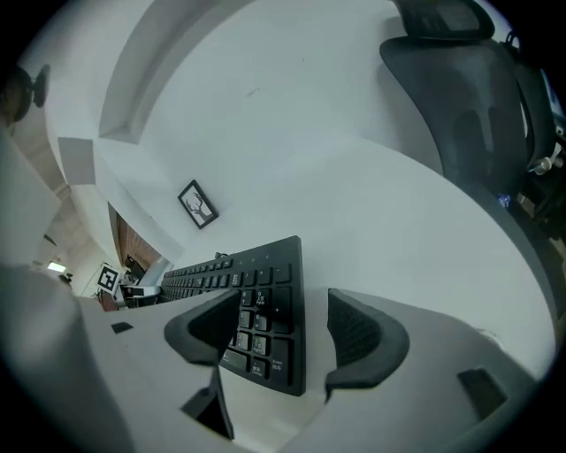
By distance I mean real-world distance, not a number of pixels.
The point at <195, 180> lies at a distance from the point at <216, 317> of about 62.2 cm.
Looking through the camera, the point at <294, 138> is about 37.6 cm away.
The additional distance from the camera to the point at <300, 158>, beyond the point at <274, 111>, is 8.5 cm.
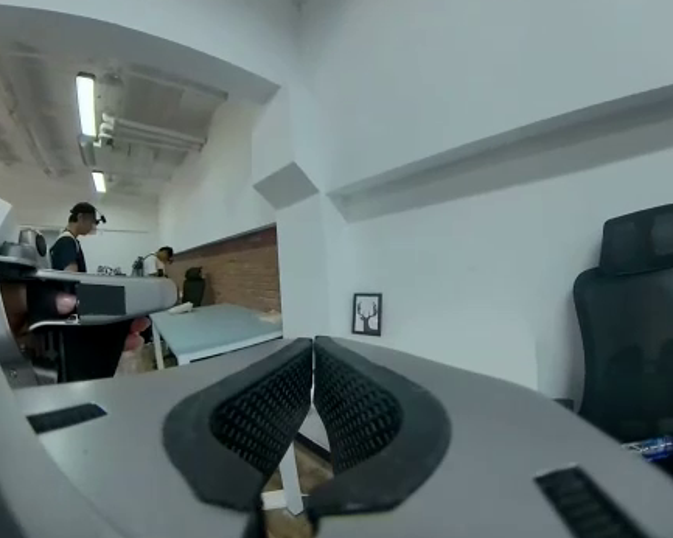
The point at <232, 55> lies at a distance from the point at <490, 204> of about 139.2 cm.
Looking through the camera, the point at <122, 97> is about 154.3 cm away.
